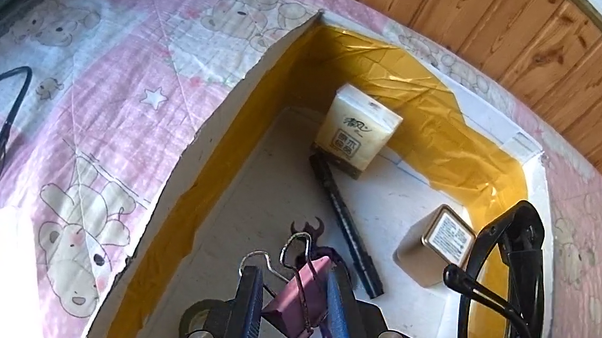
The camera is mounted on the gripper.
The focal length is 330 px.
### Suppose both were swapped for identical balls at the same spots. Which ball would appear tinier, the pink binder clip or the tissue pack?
the tissue pack

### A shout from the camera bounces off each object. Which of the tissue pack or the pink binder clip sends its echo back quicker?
the pink binder clip

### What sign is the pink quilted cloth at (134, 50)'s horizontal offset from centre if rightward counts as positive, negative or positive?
negative

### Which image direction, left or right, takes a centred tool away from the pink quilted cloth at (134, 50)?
right

